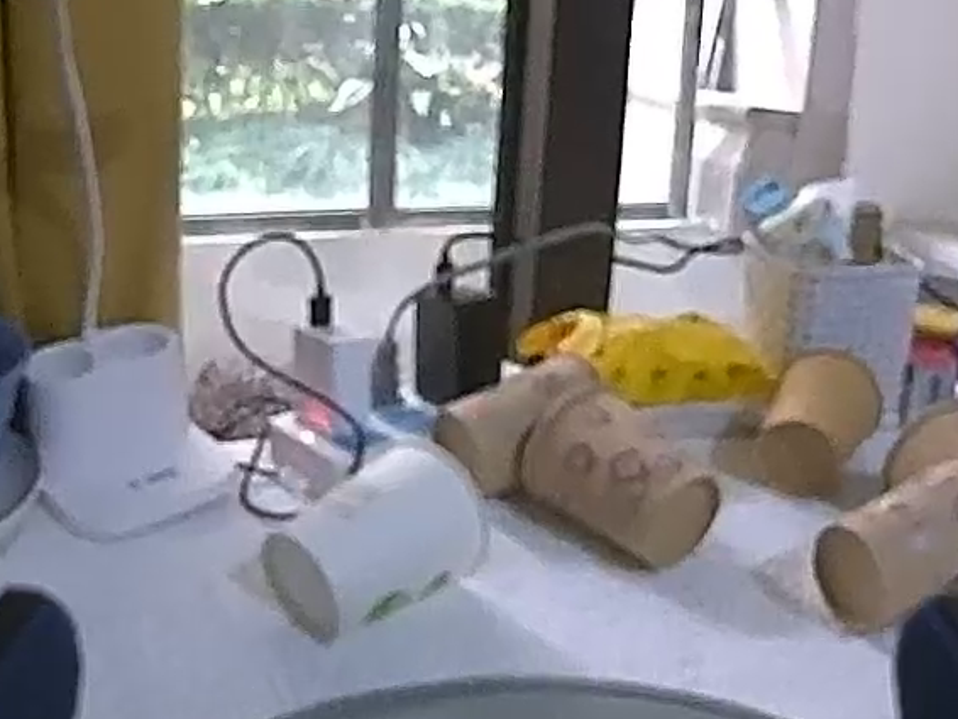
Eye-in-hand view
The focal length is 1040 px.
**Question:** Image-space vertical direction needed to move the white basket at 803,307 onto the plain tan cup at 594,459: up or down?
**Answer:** down

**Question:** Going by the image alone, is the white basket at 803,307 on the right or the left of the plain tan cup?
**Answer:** right

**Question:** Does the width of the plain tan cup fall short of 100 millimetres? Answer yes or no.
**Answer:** yes

